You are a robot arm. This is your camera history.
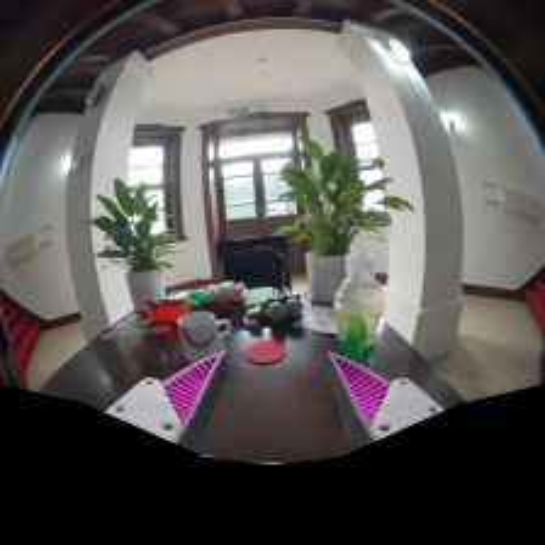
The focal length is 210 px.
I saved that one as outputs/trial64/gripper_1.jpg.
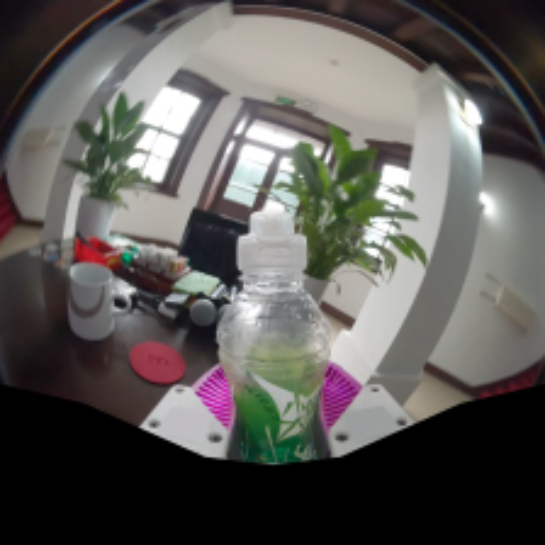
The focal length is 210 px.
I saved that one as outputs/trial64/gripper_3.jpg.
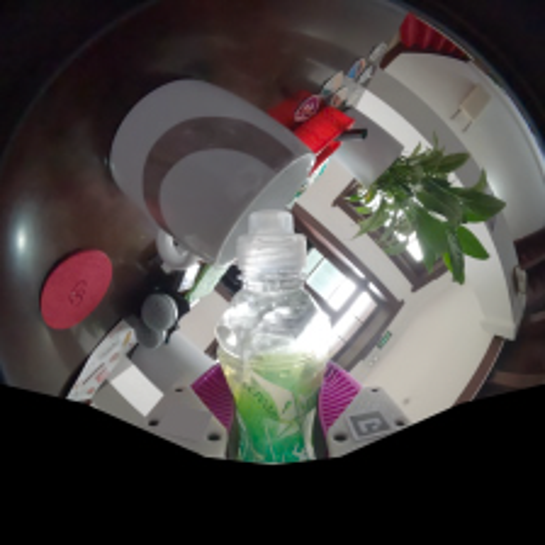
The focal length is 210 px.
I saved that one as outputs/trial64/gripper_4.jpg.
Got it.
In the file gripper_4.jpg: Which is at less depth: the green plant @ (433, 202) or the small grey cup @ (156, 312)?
The small grey cup, it seems.
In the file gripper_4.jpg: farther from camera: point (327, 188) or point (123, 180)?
I'd go with point (327, 188).
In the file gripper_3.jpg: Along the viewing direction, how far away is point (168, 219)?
It's about 318.2 cm away.
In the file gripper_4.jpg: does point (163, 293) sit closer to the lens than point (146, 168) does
no
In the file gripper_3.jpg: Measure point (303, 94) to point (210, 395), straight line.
~398.2 cm
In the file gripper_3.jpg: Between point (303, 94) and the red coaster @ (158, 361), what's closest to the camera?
It looks like the red coaster @ (158, 361) is nearer.
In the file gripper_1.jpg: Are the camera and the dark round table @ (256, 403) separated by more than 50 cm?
no
